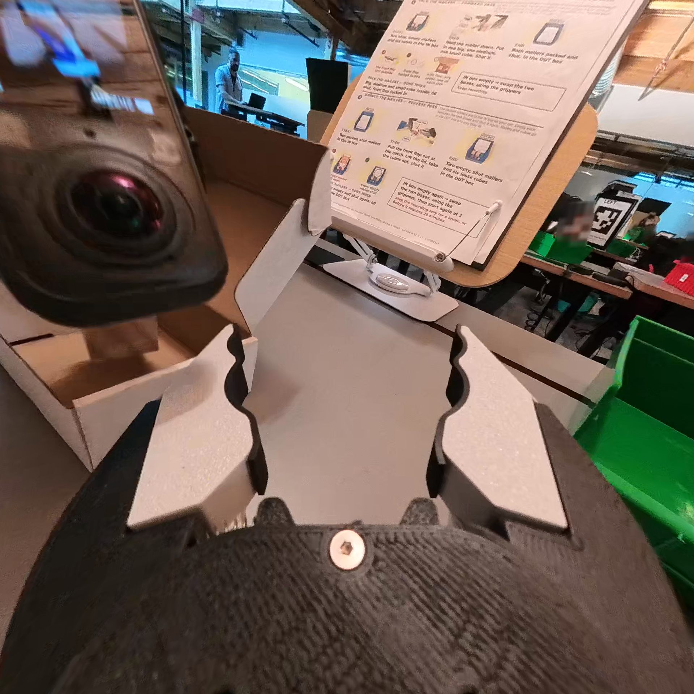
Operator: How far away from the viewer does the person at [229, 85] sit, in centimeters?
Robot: 480.9 centimetres
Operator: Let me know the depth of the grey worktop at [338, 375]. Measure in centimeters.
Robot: 28.4 centimetres
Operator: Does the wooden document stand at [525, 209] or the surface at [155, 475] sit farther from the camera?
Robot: the wooden document stand at [525, 209]
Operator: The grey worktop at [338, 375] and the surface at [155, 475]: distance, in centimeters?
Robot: 22.1 centimetres
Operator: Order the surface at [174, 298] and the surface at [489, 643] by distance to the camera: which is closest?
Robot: the surface at [489, 643]
